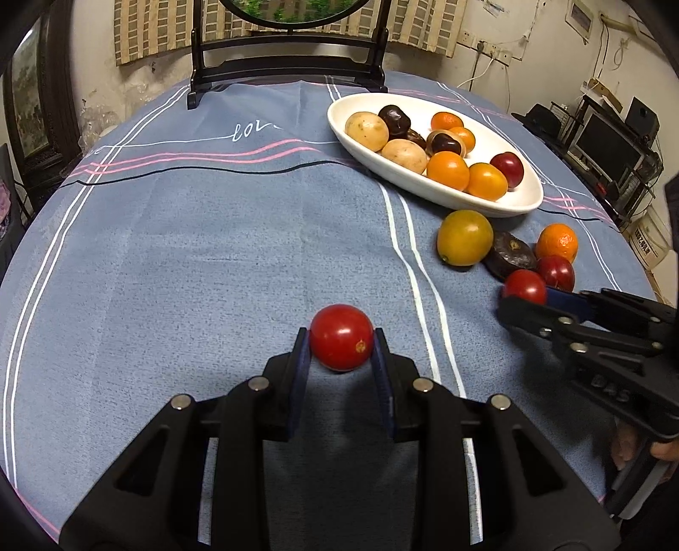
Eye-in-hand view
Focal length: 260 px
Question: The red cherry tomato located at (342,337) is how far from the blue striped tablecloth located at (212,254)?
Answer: 99 millimeters

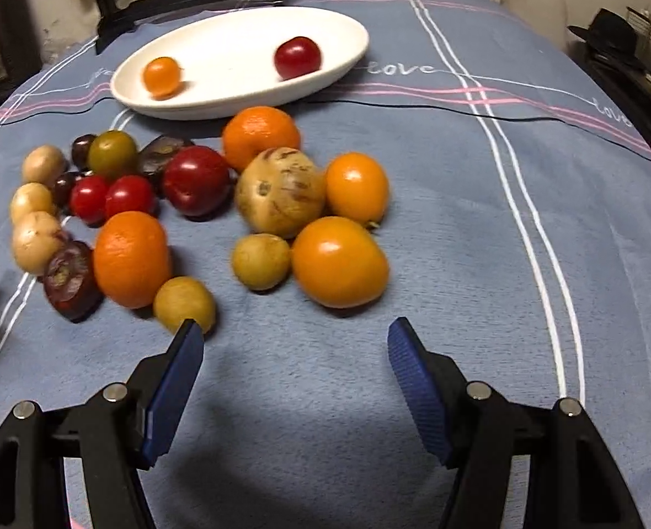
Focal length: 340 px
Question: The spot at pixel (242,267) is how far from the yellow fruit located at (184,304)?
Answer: 30 millimeters

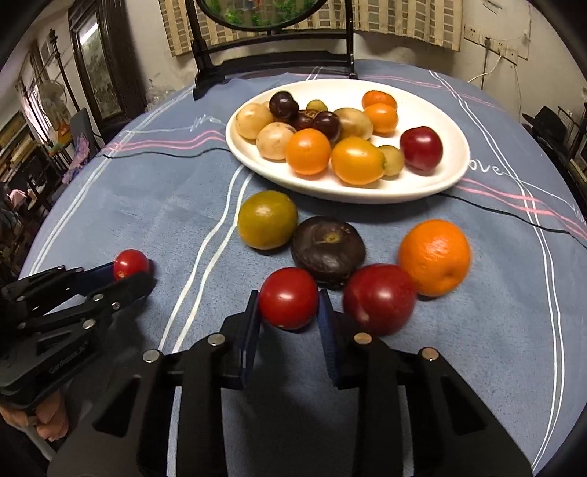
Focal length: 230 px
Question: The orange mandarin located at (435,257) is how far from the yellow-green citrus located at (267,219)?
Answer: 96 millimeters

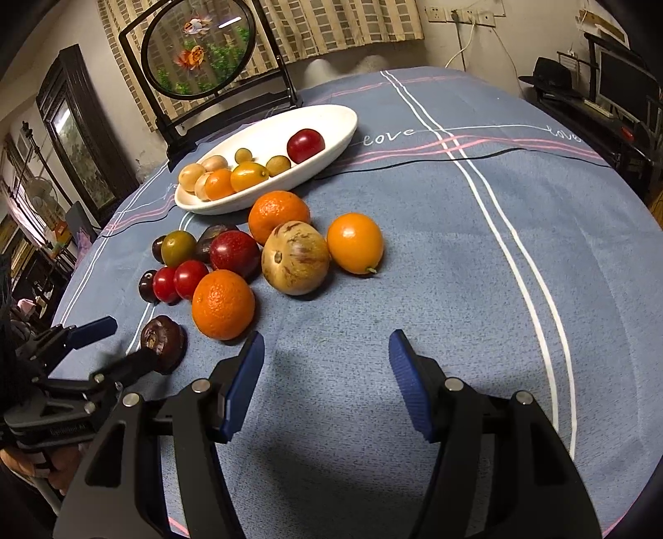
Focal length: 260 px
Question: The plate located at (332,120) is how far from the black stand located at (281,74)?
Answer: 275 millimeters

